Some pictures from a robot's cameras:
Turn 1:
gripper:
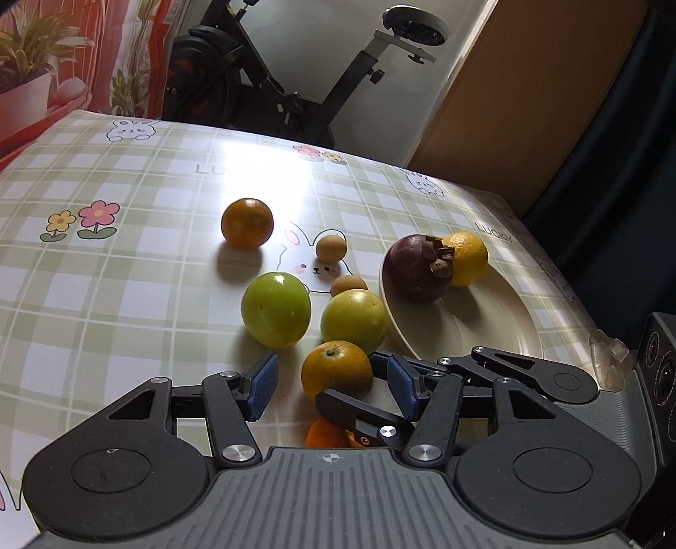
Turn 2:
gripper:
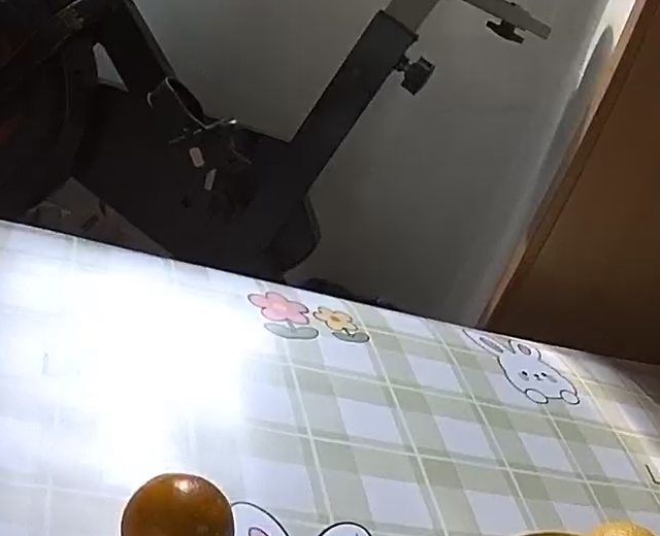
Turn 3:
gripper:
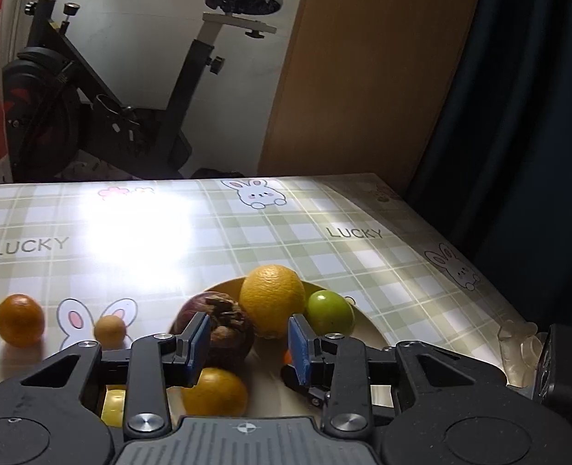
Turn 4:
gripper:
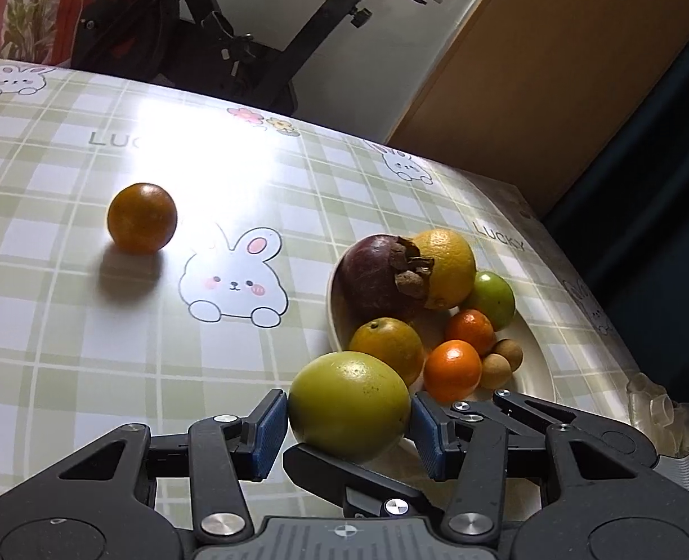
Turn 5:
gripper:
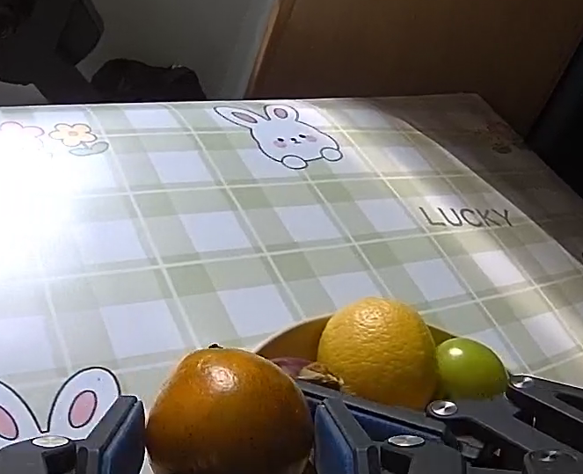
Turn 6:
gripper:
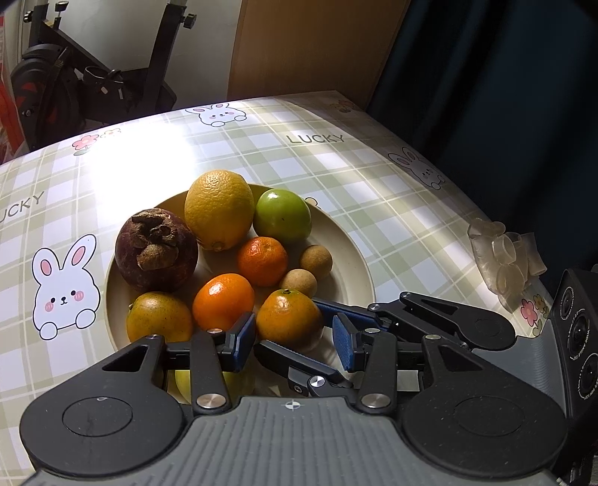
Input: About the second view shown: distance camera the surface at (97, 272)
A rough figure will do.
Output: 45 cm.
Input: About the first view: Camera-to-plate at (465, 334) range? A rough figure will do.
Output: 28 cm.
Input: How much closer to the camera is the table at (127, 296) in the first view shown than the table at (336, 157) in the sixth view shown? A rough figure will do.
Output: 16 cm.
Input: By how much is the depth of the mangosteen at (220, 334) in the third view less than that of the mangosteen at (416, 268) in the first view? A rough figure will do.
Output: 3 cm.
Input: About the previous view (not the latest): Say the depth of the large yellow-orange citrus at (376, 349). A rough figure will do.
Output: 28 cm.
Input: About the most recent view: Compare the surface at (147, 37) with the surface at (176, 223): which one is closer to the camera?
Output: The surface at (176, 223).
